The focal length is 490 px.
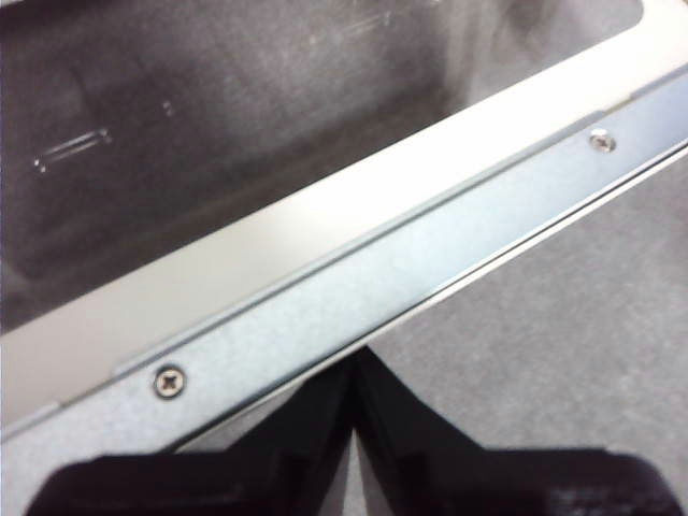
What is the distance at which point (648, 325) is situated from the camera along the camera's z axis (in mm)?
219

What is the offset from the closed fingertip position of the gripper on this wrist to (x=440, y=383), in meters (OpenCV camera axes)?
(0.035, 0.021, 0.074)

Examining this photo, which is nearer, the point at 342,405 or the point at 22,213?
the point at 342,405

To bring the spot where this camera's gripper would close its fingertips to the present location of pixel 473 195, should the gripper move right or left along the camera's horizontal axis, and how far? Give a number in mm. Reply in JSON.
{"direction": "right", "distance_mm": 29}

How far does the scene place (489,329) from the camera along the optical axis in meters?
0.204

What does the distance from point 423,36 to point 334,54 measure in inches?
1.61

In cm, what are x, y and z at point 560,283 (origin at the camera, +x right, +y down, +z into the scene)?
(9.1, 1.1, 21.3)

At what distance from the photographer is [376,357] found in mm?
118

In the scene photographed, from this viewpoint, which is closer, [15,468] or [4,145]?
[15,468]

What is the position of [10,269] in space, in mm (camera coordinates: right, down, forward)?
(-122, 4, 175)

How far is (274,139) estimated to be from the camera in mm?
199

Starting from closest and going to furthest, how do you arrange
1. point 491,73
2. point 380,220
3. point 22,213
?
point 380,220 < point 22,213 < point 491,73

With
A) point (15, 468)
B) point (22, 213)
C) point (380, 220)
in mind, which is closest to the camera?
point (15, 468)

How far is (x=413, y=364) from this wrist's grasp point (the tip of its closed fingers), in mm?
77

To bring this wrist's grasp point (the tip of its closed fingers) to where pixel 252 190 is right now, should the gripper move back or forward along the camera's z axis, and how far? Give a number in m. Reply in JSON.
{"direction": "forward", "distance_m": 0.072}

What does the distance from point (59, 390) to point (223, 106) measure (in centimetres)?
12.9

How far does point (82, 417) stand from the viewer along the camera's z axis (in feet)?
0.316

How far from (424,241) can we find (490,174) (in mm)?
26

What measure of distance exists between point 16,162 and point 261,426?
0.157 meters

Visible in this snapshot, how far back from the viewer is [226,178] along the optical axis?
0.194 metres

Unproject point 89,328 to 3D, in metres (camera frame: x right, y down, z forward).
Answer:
(-0.059, 0.016, 0.110)

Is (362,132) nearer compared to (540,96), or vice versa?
(540,96)

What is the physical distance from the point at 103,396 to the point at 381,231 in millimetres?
68

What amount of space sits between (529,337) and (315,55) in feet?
0.490

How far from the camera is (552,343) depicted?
209 mm

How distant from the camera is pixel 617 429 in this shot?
0.688 feet

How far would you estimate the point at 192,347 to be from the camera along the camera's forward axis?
0.334 ft
